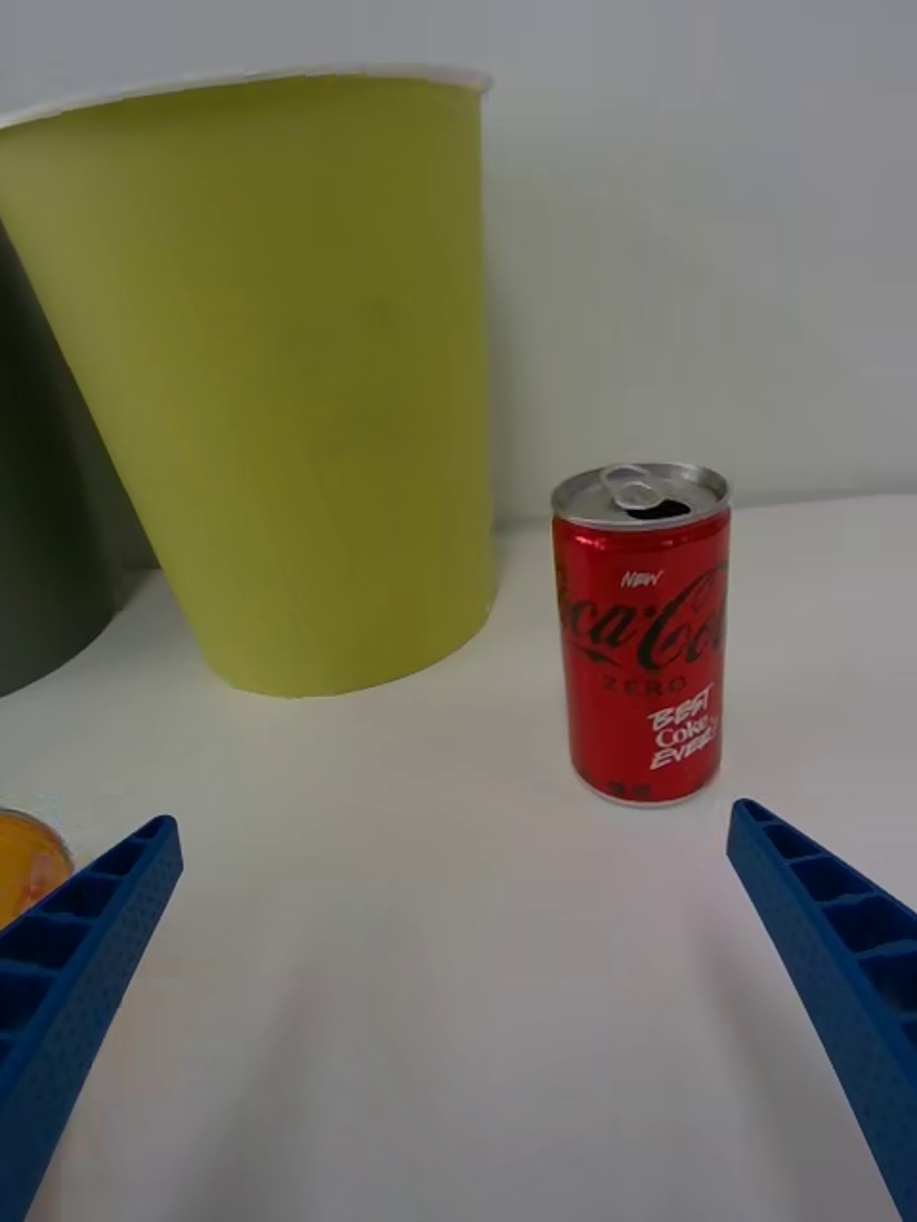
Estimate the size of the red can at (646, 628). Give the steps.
Physical span ≈ 11.1 cm
Edges: (639, 463), (654, 804)
Span in the image = √((654 - 639)² + (804 - 463)²) = 341 px
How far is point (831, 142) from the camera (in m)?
0.379
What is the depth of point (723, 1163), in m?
0.158
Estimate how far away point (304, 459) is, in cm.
28.7
